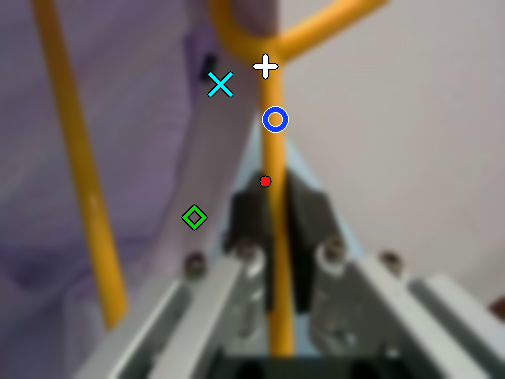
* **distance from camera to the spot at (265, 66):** 12.6 cm.
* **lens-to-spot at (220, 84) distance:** 14.6 cm.
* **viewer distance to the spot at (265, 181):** 12.4 cm.
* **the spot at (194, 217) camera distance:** 15.7 cm.
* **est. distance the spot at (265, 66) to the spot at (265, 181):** 4.3 cm.
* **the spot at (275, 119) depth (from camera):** 12.6 cm.
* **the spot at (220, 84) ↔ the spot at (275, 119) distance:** 4.0 cm.
